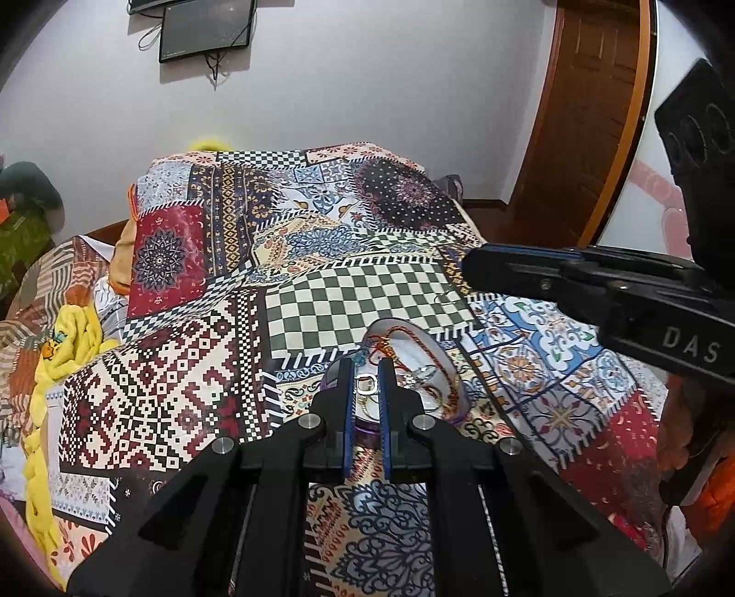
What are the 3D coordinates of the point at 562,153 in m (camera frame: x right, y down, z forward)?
(1.286, -0.946, 1.363)

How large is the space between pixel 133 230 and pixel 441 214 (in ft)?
2.264

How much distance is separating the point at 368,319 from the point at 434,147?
5.212 feet

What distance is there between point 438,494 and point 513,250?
0.090 meters

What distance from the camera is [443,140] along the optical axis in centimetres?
147.9

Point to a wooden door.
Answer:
(583, 119)

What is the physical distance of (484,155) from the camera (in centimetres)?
167.1

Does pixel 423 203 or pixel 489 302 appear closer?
pixel 489 302

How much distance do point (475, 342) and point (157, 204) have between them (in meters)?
0.564

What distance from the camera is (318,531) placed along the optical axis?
121 mm

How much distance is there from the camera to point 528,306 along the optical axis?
30.7 cm

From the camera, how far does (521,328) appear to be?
0.907ft

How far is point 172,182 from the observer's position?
41.9cm

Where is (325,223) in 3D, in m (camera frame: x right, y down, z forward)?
(-0.071, -0.121, 0.461)

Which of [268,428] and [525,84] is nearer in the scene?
[268,428]

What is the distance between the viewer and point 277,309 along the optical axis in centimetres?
23.8

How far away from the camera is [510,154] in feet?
5.695

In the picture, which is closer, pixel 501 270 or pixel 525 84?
pixel 501 270
